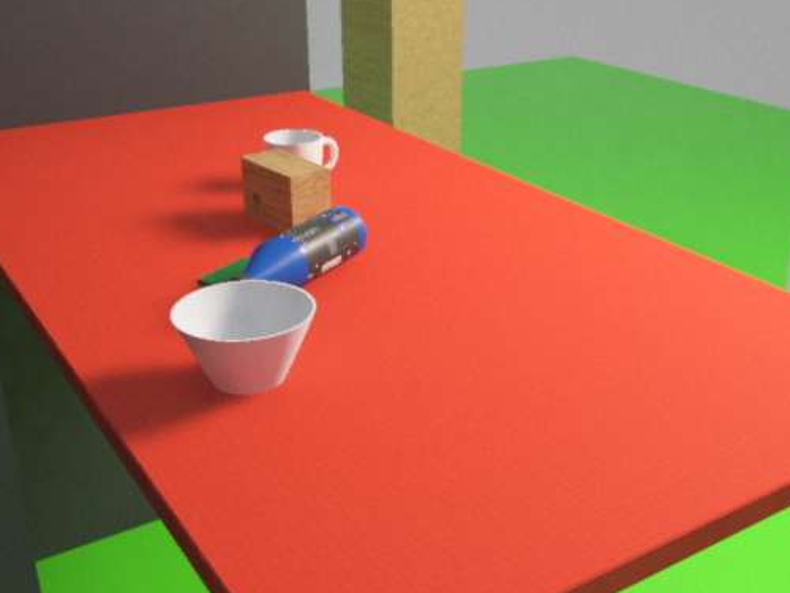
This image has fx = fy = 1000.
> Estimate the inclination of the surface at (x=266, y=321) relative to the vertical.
24 deg
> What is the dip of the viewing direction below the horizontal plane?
24 deg
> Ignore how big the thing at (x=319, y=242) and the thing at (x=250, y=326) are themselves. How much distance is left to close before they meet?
6.8 centimeters
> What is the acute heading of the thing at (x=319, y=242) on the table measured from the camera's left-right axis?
59 deg
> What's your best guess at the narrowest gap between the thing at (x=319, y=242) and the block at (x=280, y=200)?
6.4 centimeters
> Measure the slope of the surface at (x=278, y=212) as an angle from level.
90 deg
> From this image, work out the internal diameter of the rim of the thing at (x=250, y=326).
13.3 centimeters
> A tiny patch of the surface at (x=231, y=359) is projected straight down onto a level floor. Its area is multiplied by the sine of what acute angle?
24 deg
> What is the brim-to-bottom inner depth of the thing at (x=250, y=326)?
7.0 centimeters
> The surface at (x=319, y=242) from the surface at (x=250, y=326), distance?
18.8 centimeters
